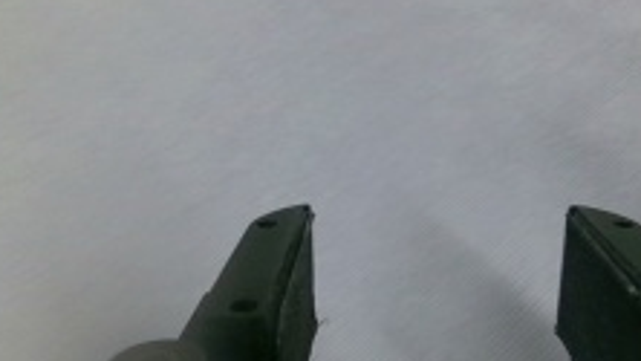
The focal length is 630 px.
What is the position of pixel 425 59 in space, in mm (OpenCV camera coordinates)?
(34, -38, 198)

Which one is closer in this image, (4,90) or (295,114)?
(295,114)

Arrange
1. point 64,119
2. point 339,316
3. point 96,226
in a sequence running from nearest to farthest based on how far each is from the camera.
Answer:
1. point 339,316
2. point 96,226
3. point 64,119

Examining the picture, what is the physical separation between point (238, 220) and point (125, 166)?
0.047 meters

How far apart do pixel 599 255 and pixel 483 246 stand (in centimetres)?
7.9

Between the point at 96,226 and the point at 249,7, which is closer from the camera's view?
the point at 96,226

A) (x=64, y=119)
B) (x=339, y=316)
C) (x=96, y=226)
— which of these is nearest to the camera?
(x=339, y=316)

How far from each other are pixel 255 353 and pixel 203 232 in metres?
0.116

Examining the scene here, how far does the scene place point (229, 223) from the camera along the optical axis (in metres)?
0.186

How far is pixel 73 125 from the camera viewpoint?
0.224 m

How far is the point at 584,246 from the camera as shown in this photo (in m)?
0.087

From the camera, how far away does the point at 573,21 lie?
0.190 meters

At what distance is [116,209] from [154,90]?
46 millimetres

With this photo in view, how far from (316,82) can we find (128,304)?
88mm

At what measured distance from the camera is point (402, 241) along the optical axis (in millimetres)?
167

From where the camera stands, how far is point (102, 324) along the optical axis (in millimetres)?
180

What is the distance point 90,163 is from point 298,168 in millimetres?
72

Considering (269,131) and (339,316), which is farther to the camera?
(269,131)

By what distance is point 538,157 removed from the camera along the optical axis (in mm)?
169

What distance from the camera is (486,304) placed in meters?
0.151

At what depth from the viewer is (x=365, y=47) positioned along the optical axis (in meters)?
0.207

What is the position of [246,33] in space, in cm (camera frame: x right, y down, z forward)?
(-2.5, -5.1, 22.5)

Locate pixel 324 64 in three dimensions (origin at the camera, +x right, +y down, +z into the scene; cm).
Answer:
(0.2, -3.7, 20.7)
